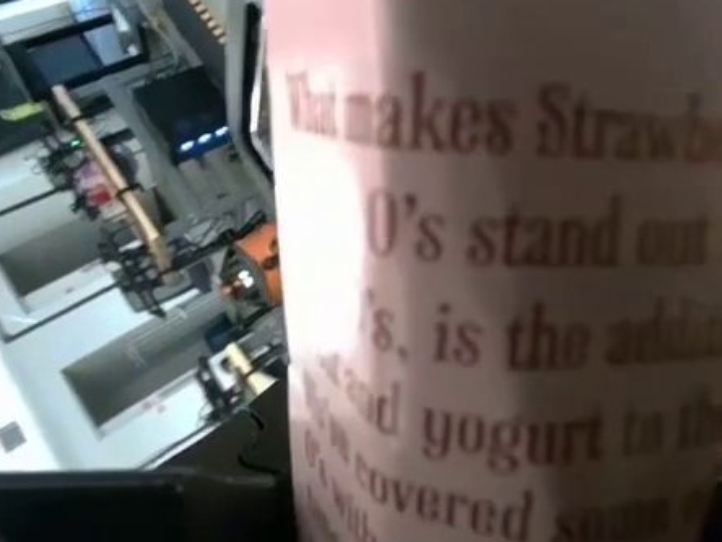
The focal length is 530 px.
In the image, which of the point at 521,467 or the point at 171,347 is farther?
the point at 171,347

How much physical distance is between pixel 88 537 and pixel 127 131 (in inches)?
137.37

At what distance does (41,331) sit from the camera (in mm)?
3161

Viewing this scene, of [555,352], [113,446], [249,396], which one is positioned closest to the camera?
[555,352]

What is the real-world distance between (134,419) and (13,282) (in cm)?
107.1

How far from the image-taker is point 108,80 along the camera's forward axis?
297.3 centimetres

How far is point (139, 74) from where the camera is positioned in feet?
9.975

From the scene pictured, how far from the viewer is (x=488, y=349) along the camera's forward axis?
4.4 centimetres

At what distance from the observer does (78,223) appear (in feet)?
10.575

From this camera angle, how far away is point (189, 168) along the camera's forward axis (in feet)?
9.750

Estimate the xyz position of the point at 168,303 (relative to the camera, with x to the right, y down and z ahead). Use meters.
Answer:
(-1.215, 0.206, 3.338)

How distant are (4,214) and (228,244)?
136.4 cm

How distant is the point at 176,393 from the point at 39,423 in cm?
78.0

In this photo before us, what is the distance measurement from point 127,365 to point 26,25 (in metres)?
2.140

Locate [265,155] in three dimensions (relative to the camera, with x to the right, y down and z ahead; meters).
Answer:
(-0.077, -0.094, 0.431)

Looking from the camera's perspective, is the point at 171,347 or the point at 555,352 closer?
the point at 555,352

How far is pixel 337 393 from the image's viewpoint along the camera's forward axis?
51 millimetres

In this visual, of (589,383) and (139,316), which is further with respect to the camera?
(139,316)

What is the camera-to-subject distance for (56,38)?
3.069 metres

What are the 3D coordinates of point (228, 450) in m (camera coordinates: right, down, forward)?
(-0.016, 0.021, 0.063)

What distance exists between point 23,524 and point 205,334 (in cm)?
349.6

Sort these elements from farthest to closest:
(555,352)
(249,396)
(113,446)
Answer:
(113,446) > (249,396) > (555,352)

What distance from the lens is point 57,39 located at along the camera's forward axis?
3068mm
